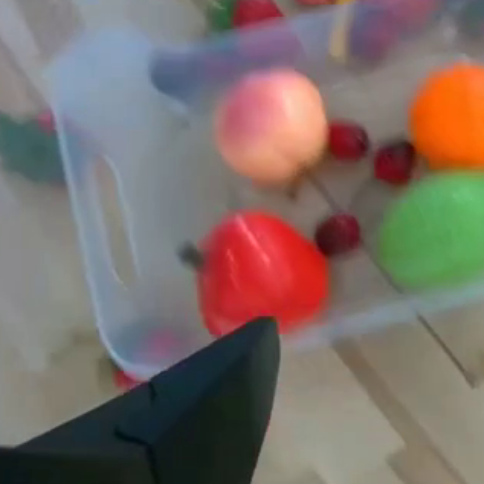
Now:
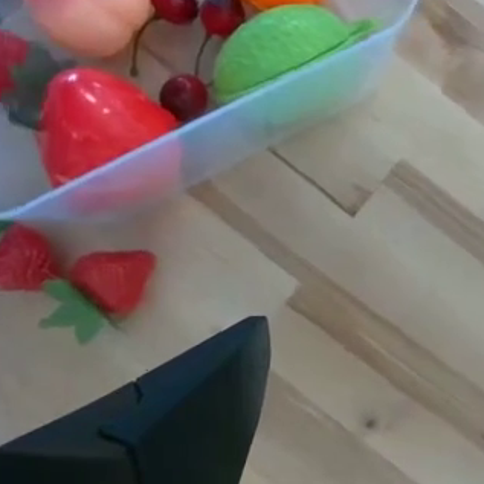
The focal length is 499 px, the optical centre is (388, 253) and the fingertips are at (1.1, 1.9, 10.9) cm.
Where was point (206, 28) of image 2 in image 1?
[374, 172]
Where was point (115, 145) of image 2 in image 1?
[267, 294]
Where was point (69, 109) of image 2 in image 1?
[233, 253]
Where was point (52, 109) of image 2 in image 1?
[218, 251]
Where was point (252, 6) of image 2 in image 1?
[425, 160]
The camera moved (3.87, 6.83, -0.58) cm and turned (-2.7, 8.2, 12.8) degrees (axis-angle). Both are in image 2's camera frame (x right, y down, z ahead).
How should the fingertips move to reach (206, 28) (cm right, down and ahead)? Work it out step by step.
In image 1: (374, 172)
Lens distortion: small
With the camera's turn undone = (374, 172) rotated by (2.7, -8.2, -12.8) degrees = (281, 160)
Shift in y = 160 - 28 = 132 px
Pixels from centre = 160 - 253 = -93 px
Depth = (focal length * move down - pixels from centre * move ahead) / shift = (499 * 6.83 - (-93) * (-0.58)) / 132 = (3408.17 - 53.94) / 132 = 3354.23 / 132 = 25.4 cm
Right of the camera = (x - centre x) * depth / focal length = (206 - 388) * 25.4 / 499 = -9.3 cm
Down from the camera = (y - centre y) * depth / focal length = (28 - 253) * 25.4 / 499 = -11.5 cm
Offset = (right, down, depth) - fingertips = (-9.3, -11.5, 25.4) - (1.1, 1.9, 10.9) = (-10.4, -13.4, 14.5) cm
Would closing now pinch that exact spot? no
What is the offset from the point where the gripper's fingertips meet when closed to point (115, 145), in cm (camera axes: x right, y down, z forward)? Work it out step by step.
In image 1: (267, 294)
Lens distortion: small
With the camera's turn undone = (267, 294) rotated by (2.7, -8.2, -12.8) degrees = (200, 307)
Shift in y = 307 - 145 = 162 px
Pixels from centre = 307 - 253 = 54 px
Depth = (focal length * move down - pixels from centre * move ahead) / shift = (499 * 6.83 - 54 * (-0.58)) / 162 = (3408.17 - (-31.32)) / 162 = 3439.49 / 162 = 21.2 cm
Right of the camera = (x - centre x) * depth / focal length = (115 - 388) * 21.2 / 499 = -11.6 cm
Down from the camera = (y - centre y) * depth / focal length = (145 - 253) * 21.2 / 499 = -4.6 cm
Offset = (right, down, depth) - fingertips = (-11.6, -4.6, 21.2) - (1.1, 1.9, 10.9) = (-12.7, -6.5, 10.3) cm
Would closing now pinch that exact spot? no
